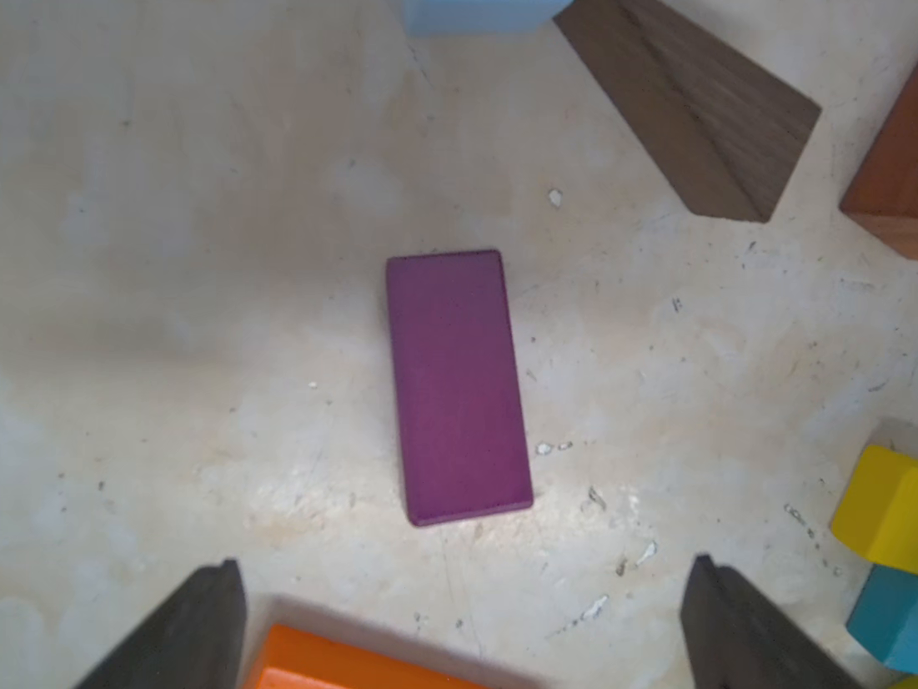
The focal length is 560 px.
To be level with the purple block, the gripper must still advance 4.5cm.
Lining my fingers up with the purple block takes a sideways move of 0.2cm right.
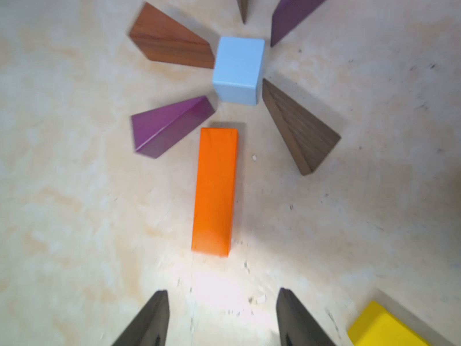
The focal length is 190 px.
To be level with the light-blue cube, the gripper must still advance 7.8cm.
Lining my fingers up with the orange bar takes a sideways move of 0.8cm left.
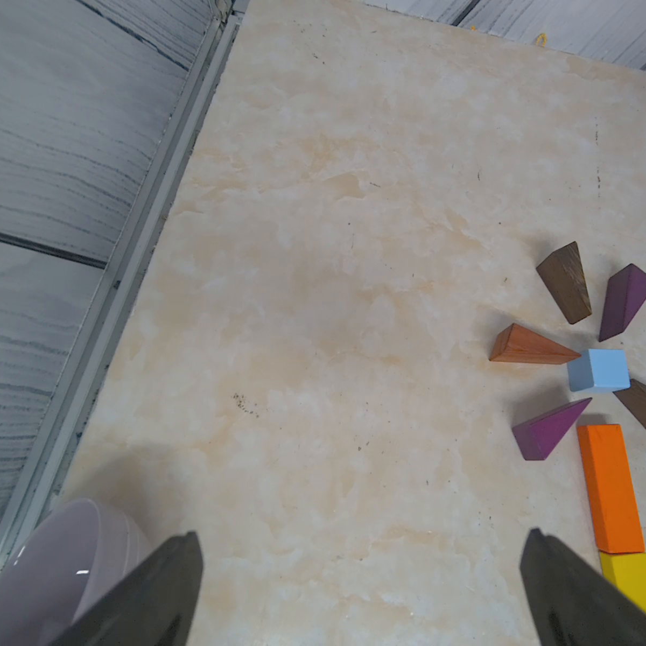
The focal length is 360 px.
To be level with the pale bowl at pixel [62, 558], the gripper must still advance 9.4cm.
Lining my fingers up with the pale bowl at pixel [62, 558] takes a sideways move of 19.5cm left.
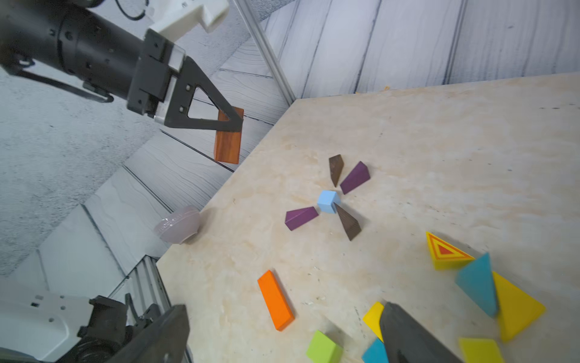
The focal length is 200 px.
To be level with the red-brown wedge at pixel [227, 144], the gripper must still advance 16.2cm.
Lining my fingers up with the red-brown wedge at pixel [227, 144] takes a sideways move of 6.7cm left.
